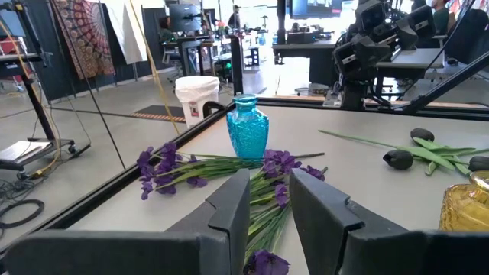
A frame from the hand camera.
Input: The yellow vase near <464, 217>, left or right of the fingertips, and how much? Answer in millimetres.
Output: right 199 millimetres
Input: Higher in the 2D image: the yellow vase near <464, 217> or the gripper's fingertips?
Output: the gripper's fingertips
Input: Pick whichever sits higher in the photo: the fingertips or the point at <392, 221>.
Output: the fingertips
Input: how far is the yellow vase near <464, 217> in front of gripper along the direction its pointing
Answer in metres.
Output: approx. 0.10 metres
